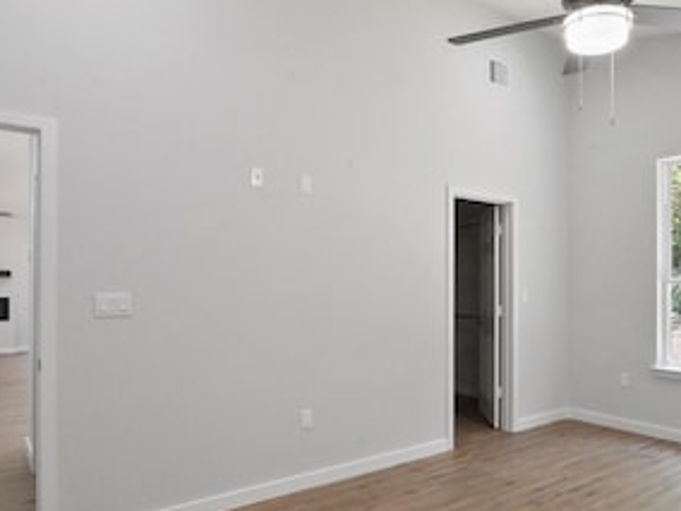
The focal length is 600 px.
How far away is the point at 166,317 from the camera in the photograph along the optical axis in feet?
11.3

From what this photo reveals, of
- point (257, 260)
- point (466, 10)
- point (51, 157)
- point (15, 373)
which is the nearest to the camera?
point (51, 157)

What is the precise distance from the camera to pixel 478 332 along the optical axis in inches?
243

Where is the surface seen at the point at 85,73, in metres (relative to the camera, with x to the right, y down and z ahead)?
(-1.23, -0.89, 3.31)

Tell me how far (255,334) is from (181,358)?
461 mm

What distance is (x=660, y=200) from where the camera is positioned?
491 centimetres

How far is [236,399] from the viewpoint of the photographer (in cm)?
364

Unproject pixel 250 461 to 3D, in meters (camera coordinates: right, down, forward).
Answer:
(-0.52, 1.26, 3.68)

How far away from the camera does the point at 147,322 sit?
3396 millimetres

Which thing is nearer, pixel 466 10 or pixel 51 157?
pixel 51 157

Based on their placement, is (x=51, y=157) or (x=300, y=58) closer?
(x=51, y=157)

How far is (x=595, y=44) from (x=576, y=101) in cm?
350

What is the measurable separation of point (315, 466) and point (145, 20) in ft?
9.19

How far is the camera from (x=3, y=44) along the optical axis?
3117 mm

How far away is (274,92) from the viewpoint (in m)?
3.88

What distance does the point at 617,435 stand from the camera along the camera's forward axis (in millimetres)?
4890

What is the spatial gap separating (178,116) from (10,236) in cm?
1118

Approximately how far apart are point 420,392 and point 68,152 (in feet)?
9.16

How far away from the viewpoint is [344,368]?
4113mm

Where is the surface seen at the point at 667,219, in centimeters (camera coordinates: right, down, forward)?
(288, -31, 492)

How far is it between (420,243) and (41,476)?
9.06ft

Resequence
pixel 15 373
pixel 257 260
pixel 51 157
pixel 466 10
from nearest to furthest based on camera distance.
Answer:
pixel 51 157 < pixel 257 260 < pixel 466 10 < pixel 15 373

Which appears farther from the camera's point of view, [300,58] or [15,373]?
[15,373]
